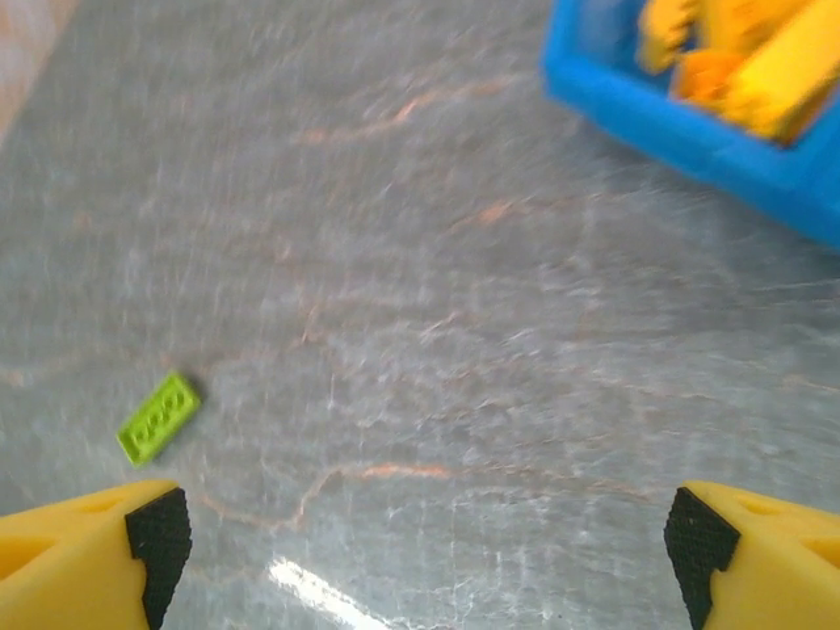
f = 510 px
Is the lime green square lego at (162, 416) neither right of the centre nor in the exact middle of the photo?
[a] yes
[b] no
a
Is the strip of image to the left of the lime green square lego at (162, 416) wider than the strip to its right?
[a] no
[b] yes
a
